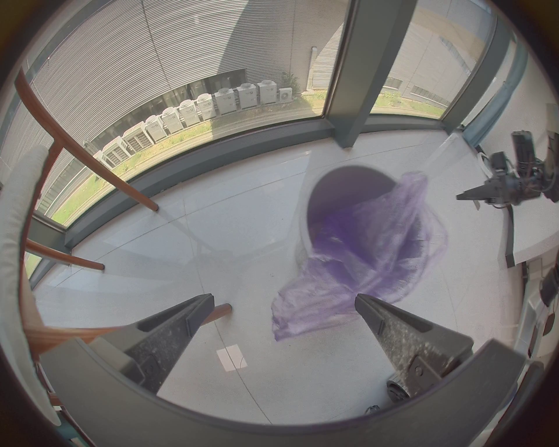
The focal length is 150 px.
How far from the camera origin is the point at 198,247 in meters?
0.399

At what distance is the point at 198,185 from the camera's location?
0.468 m

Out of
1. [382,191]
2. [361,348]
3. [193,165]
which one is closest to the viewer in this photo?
[382,191]

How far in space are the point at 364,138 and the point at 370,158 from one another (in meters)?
0.133

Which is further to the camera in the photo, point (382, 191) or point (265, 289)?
point (265, 289)

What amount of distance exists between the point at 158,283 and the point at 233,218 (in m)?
0.306

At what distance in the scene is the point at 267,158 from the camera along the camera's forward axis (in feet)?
1.701

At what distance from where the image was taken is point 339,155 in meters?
0.546

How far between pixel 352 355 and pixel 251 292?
0.345 m

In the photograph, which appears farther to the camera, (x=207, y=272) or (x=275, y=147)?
(x=275, y=147)

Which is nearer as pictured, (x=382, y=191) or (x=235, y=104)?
(x=382, y=191)

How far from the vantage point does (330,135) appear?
566mm

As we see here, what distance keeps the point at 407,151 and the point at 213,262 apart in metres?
0.998

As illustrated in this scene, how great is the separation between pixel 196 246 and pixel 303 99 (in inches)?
24.33

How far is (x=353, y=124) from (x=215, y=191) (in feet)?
1.718

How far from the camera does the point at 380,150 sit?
0.576 m

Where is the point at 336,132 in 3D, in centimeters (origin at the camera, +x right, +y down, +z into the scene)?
(22.7, -36.7, 53.4)

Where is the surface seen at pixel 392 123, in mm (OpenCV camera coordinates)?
(611, -547, 614)

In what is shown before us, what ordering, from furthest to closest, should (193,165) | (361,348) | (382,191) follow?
(193,165), (361,348), (382,191)

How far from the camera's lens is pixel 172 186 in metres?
0.459

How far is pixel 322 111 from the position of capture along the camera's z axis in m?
0.524

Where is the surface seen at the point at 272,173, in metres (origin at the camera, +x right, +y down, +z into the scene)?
(-0.025, -0.171, 0.498)

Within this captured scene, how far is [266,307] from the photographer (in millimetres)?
358
